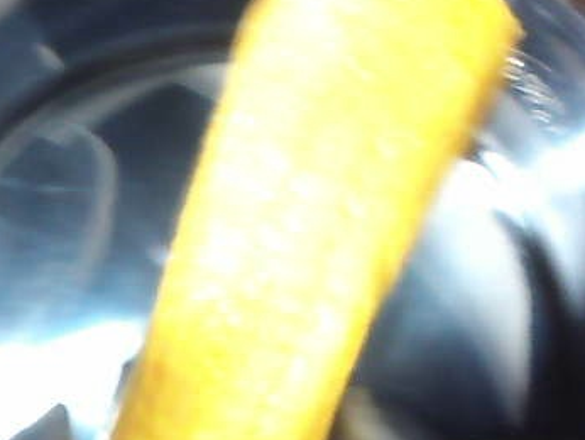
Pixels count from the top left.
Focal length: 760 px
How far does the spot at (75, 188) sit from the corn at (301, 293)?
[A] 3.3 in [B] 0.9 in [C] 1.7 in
A
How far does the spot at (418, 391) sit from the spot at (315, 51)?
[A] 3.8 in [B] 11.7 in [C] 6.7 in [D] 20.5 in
A
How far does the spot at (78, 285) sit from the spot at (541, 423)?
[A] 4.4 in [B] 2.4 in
A
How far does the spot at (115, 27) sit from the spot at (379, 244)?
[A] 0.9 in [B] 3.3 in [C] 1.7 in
B
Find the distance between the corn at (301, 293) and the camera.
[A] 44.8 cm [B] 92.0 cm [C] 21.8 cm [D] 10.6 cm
D
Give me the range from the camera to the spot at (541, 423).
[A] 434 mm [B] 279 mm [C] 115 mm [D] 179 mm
D
